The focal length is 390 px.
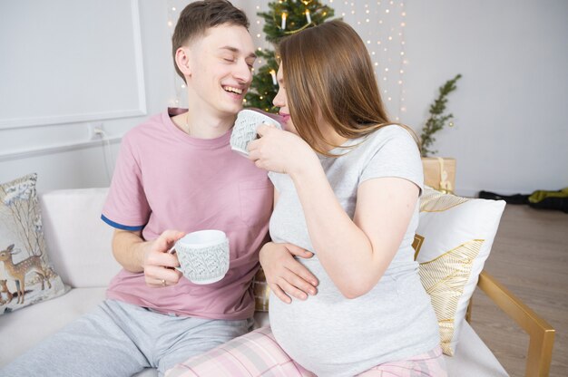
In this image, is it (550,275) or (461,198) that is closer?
(461,198)

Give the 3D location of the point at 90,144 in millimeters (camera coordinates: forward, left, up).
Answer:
(2258, 1121, 255)

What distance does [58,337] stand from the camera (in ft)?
3.52

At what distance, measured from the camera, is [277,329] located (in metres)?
0.94

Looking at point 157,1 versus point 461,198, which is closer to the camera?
point 461,198

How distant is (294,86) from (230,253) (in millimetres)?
593

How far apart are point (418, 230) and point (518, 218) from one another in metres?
3.17

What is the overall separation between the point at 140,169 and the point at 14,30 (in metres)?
1.18

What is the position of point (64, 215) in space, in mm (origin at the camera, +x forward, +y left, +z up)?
(1520, 853, -104)

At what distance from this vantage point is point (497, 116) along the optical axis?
4.34 m

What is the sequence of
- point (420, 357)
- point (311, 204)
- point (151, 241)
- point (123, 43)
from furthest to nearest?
point (123, 43) → point (151, 241) → point (420, 357) → point (311, 204)

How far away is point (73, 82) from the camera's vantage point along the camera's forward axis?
2125mm

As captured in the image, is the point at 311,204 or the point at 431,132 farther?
the point at 431,132

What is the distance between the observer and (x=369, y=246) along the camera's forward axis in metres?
0.72

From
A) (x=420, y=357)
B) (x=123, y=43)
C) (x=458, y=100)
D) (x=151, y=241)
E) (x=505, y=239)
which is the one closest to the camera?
(x=420, y=357)

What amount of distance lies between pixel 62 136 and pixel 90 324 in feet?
4.33

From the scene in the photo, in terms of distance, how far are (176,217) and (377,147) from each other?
703 millimetres

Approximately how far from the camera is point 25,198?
1.42 metres

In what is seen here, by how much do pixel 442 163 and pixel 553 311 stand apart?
132 cm

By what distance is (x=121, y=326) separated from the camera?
1155 millimetres

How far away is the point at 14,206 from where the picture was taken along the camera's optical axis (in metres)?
1.37

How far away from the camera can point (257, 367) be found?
0.89m

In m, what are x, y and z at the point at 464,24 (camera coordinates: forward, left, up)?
(4.25, -1.96, 1.80)
